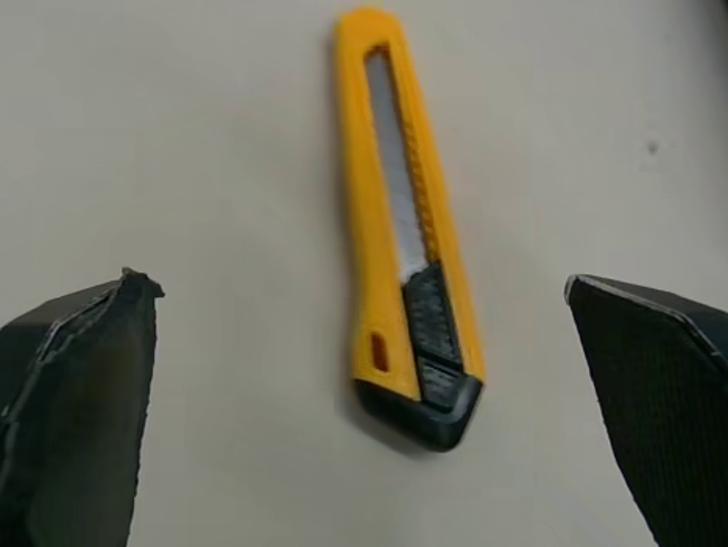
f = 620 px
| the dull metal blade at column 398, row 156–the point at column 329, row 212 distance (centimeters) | 2.9 |
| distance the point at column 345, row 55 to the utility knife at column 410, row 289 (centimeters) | 9.0 |
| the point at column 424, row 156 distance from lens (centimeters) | 19.9 |
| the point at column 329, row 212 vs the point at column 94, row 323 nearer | point at column 94, row 323 |
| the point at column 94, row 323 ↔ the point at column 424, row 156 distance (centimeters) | 14.4 |
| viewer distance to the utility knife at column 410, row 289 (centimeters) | 18.0 |
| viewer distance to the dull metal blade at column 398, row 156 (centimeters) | 20.1 |
